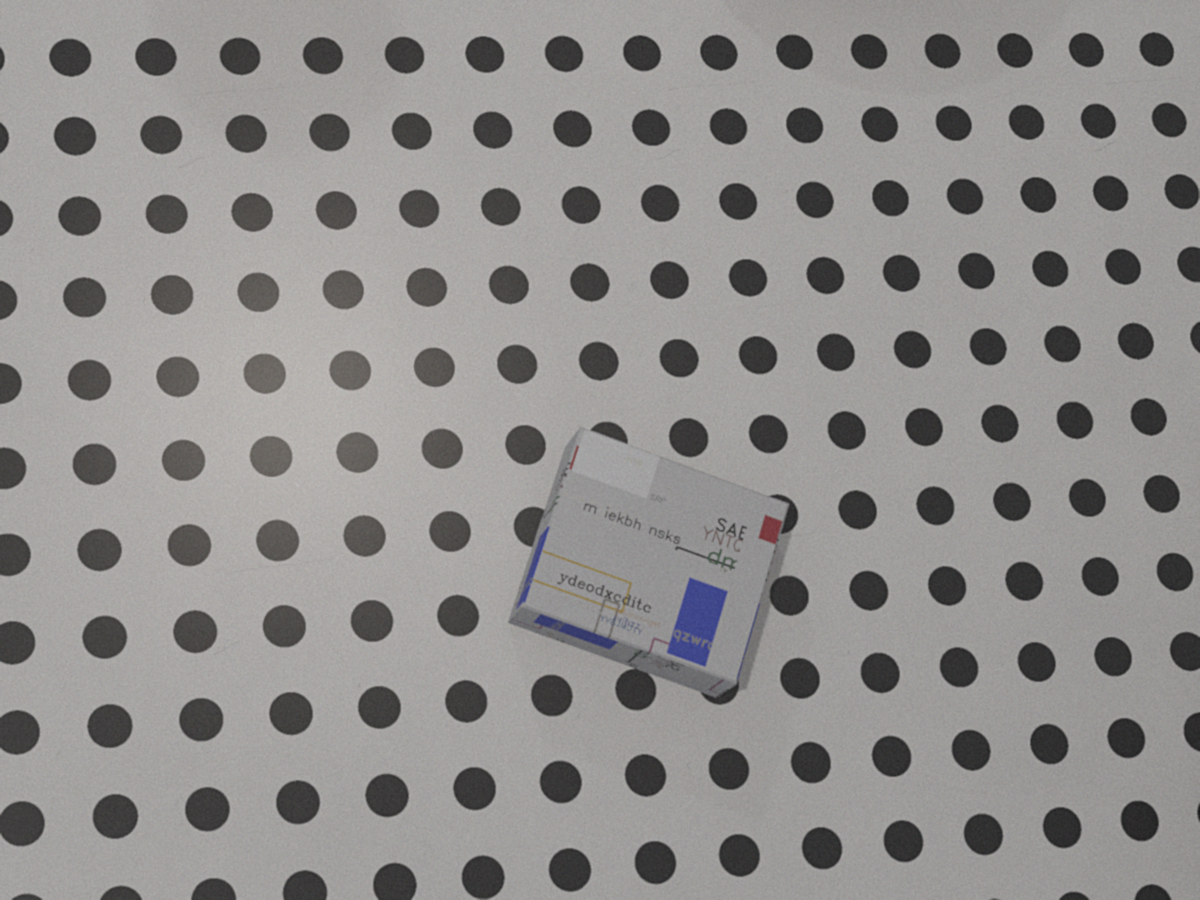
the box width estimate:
9 cm
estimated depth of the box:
93 cm
